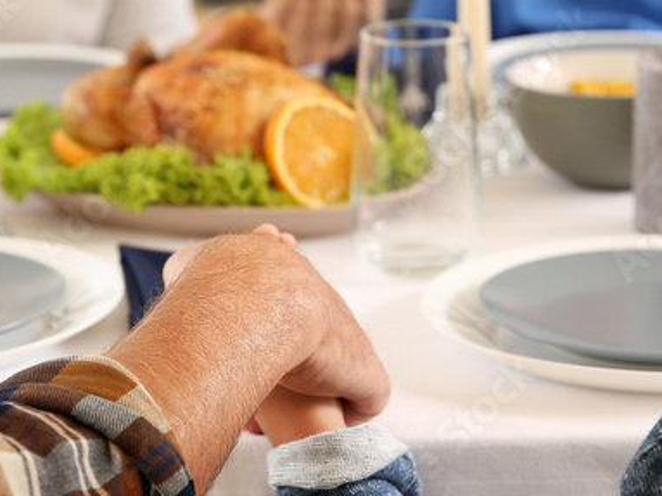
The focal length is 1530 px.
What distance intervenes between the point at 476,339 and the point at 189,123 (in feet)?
1.30

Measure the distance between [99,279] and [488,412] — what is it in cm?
33

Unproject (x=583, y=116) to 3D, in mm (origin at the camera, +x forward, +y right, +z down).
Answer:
(1383, 229, -119)

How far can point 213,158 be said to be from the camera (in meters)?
1.32

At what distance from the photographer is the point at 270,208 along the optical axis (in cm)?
127

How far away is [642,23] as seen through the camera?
2.47m

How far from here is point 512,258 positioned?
3.84 feet

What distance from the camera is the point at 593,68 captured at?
1585mm

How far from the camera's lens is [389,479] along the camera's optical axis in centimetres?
94

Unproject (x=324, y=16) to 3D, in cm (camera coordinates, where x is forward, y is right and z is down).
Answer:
(178, -1, -27)

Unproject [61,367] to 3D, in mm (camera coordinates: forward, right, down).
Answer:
(805, -142, 63)

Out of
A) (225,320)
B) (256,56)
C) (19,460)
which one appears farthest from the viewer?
(256,56)

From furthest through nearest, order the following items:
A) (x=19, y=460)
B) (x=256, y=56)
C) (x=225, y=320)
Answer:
1. (x=256, y=56)
2. (x=225, y=320)
3. (x=19, y=460)

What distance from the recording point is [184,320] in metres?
0.87

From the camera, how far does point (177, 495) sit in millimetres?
778

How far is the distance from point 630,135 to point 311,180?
0.30 meters

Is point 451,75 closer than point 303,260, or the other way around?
point 303,260

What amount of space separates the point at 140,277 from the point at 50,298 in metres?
0.07

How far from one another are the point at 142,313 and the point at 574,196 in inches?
20.0

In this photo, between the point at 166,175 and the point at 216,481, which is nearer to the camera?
the point at 216,481

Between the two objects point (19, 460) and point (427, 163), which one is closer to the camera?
point (19, 460)

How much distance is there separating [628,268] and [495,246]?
0.18 meters

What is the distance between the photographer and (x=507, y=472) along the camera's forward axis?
97cm
